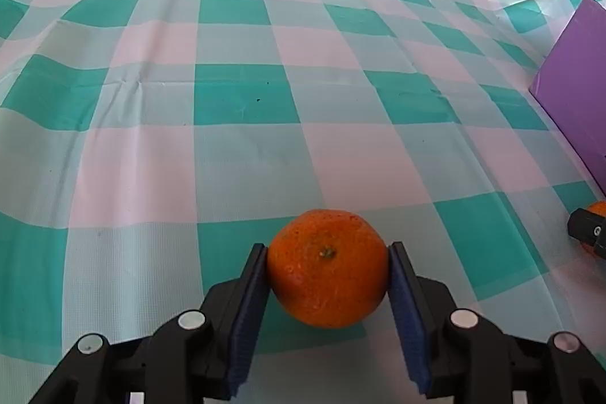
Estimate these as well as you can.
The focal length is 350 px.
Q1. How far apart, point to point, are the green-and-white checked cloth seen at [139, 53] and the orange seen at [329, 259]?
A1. Measured point to point, the green-and-white checked cloth seen at [139, 53] and the orange seen at [329, 259] are 182 mm apart.

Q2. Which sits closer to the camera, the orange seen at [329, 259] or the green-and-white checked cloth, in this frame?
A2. In the depth comparison of the orange seen at [329, 259] and the green-and-white checked cloth, the closer one is the orange.

